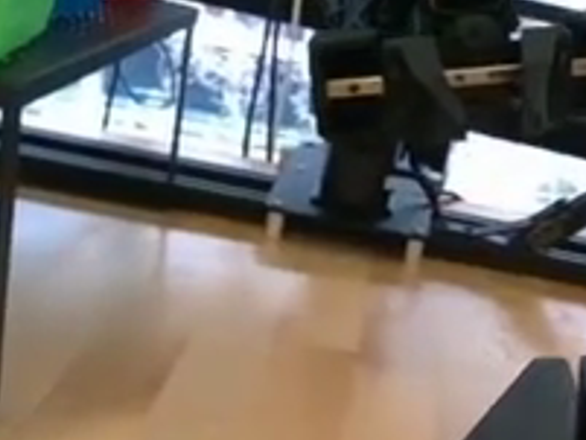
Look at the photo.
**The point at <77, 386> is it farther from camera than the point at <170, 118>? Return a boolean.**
False

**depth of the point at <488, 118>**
Estimated at 55.5 centimetres.

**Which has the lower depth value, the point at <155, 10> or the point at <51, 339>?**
I'd say the point at <51, 339>.

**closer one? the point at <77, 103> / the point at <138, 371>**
I'd say the point at <138, 371>.

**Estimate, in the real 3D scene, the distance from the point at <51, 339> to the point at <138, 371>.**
About 5.2 centimetres apart.

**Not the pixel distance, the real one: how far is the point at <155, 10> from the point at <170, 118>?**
My estimate is 24.1 centimetres.

